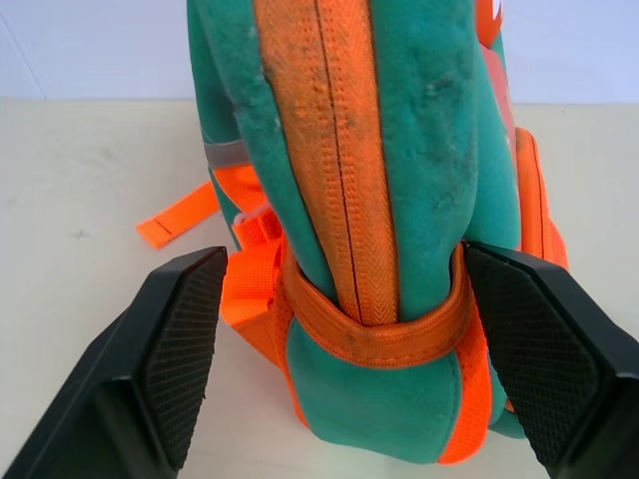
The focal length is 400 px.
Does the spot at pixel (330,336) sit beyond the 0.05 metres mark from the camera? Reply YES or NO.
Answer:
YES.
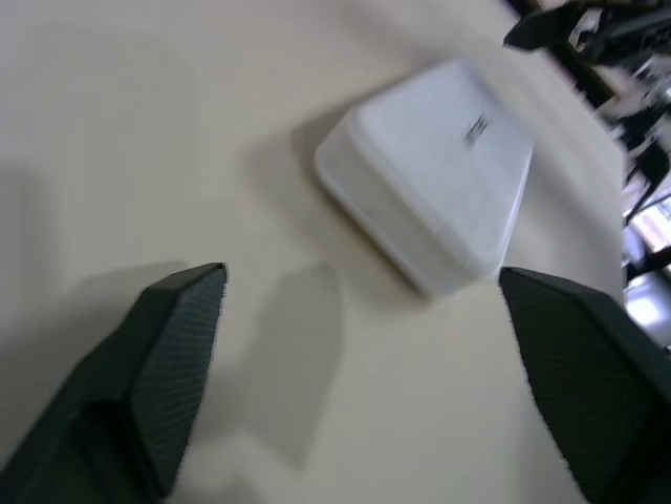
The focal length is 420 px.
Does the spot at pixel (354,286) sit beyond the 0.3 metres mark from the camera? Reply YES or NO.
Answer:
NO.
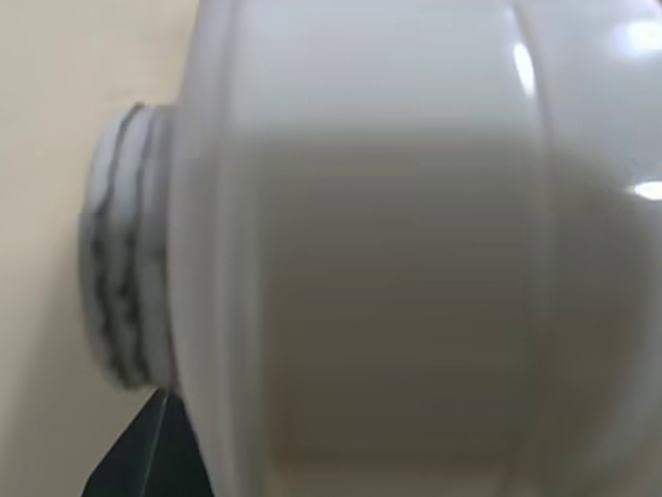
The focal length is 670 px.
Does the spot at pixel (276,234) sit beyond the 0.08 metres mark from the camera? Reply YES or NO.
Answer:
NO.
